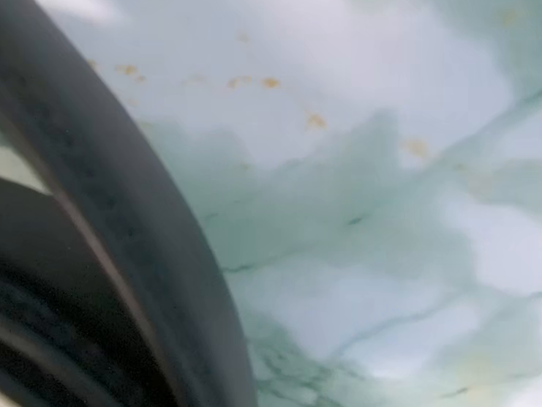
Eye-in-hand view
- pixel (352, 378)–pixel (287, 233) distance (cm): 3.9
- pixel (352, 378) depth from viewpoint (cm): 12.4
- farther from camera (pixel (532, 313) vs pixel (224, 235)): pixel (532, 313)
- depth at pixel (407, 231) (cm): 11.9
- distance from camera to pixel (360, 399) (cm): 12.6
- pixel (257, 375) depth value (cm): 11.6
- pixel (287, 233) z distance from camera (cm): 11.1
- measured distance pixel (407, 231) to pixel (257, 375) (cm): 4.6
